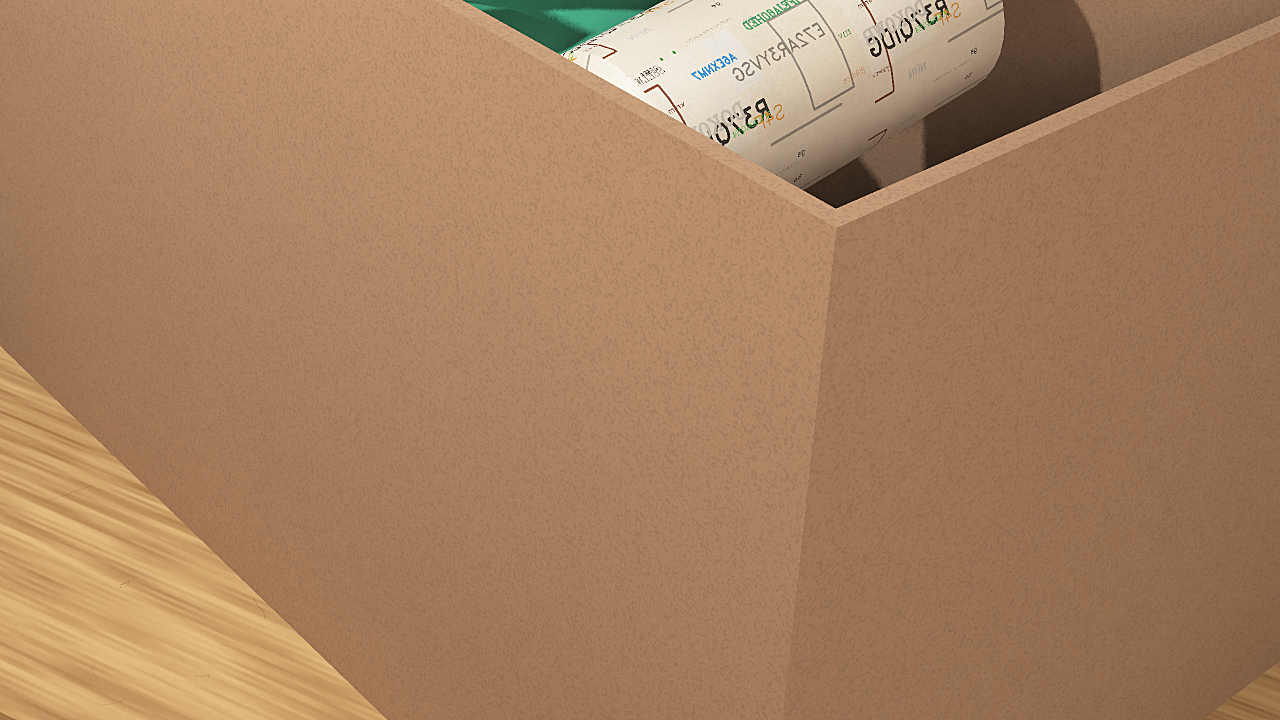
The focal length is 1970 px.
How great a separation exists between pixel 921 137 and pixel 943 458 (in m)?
0.30

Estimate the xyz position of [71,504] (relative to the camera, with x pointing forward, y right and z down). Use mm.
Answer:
(603, -174, 44)

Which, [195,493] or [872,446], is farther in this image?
[195,493]

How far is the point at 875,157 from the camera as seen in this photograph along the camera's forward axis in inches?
26.92

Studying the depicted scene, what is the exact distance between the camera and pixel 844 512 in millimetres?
366

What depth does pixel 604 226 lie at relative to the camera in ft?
1.23

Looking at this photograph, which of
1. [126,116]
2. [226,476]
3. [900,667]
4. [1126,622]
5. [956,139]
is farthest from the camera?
[956,139]

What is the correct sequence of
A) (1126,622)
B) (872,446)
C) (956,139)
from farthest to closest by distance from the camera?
(956,139)
(1126,622)
(872,446)

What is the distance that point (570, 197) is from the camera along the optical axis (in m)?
0.38

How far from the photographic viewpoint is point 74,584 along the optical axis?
1.879ft

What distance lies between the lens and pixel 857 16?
0.54m

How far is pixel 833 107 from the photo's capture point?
532 mm

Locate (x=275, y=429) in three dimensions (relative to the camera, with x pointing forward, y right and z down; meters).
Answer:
(0.522, -0.096, 0.018)

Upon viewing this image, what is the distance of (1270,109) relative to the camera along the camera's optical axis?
406 mm

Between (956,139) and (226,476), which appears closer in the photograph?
(226,476)

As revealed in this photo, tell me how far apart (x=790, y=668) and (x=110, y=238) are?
274 millimetres

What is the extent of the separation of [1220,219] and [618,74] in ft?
0.54

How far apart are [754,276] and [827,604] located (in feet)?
0.23

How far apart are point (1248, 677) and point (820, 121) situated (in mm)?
198

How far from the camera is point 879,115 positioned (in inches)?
21.52

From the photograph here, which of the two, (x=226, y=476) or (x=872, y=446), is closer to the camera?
(x=872, y=446)

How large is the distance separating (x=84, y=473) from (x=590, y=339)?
0.922 feet

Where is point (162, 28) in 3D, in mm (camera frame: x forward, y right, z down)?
(489, -118, -82)
